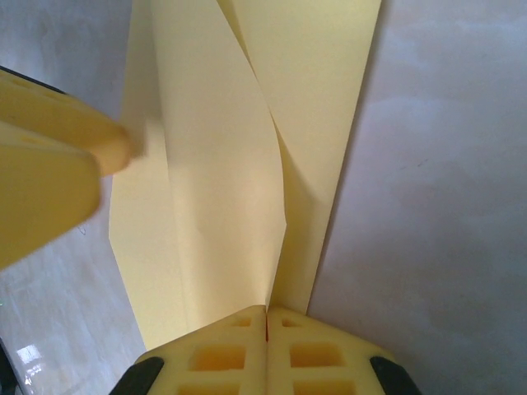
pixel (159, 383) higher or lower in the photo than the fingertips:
lower
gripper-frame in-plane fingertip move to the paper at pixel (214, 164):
left by 1.5 cm, up by 4.0 cm
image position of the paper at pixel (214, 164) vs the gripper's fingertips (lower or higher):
higher
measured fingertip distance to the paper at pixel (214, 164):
4.9 cm
